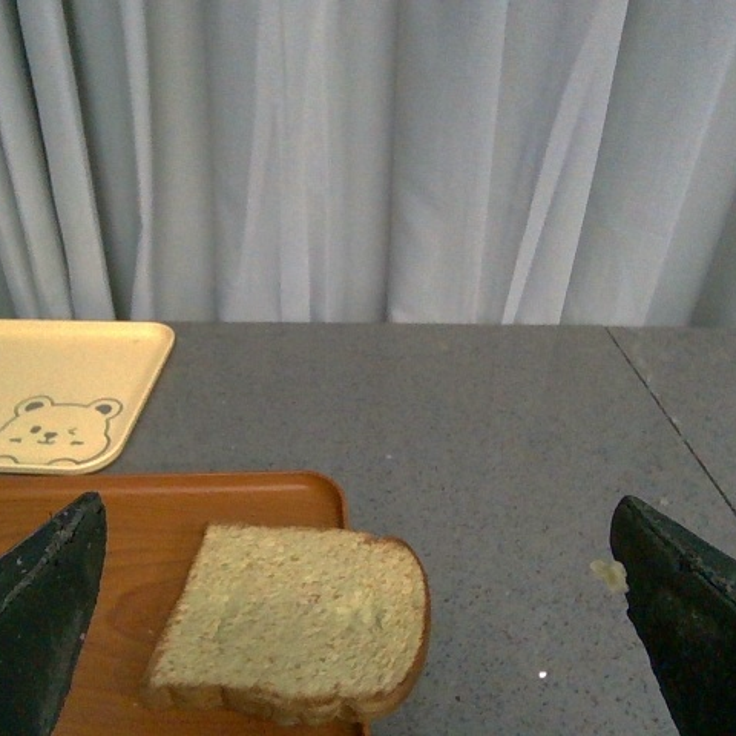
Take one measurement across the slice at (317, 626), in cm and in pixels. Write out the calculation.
Actual size: about 14.1 cm
Edge pixels: (174, 609), (427, 639)
Size in pixels = sqrt((427 - 174)^2 + (639 - 609)^2) = 255 px
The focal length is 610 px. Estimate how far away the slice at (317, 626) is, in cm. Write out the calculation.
Distance = focal length * actual size / size in pixels = 610 * 14.1 / 255 = 33.7 cm
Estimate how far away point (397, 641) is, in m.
0.311
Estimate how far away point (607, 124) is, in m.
0.531
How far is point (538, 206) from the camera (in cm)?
56.4
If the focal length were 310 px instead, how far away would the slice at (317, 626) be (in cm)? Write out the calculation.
Distance = focal length * actual size / size in pixels = 310 * 14.1 / 255 = 17.1 cm
